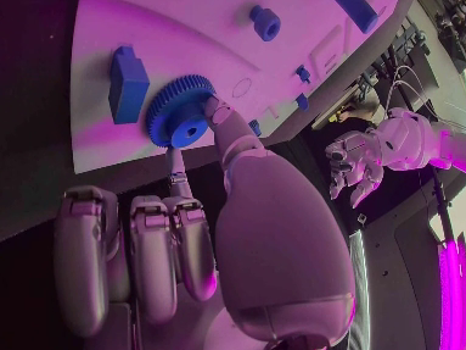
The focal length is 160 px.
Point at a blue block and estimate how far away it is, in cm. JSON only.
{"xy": [127, 84], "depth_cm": 5.5}
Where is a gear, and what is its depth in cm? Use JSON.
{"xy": [180, 110], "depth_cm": 11.4}
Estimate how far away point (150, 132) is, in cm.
11.6
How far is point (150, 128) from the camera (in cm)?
11.4
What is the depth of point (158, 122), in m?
0.113
